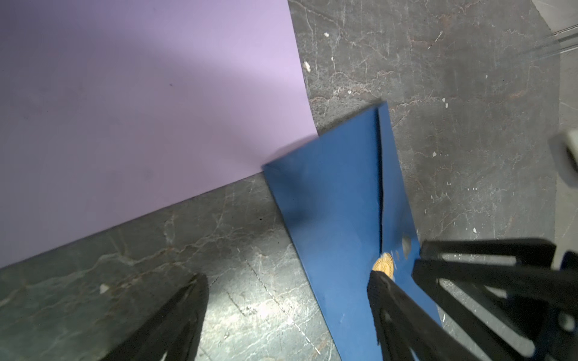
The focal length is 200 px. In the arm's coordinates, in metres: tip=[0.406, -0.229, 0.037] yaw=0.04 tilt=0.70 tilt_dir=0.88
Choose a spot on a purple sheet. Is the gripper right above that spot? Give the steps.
Purple sheet: pixel (153, 97)
Spot straight below the gripper: (270, 270)
Error right in the image ~ -0.056 m
Error up in the image ~ 0.080 m
Image right, in the arm's axes = (cos(yaw), sin(yaw)) = (cos(0.04), sin(0.04)) = (0.999, 0.040)
Image up, in the arm's axes = (-sin(yaw), cos(yaw)) = (-0.040, 0.999)
Move = error right * image right + error up * image up = -0.056 * (0.999, 0.040) + 0.080 * (-0.040, 0.999) = (-0.059, 0.078) m
Goal = tip + move = (0.406, -0.229) + (-0.059, 0.078) = (0.347, -0.151) m
Distance to move = sqrt((-0.059)**2 + 0.078**2) = 0.098 m
Lined up (within 0.02 m)? 0.098 >= 0.02, so no
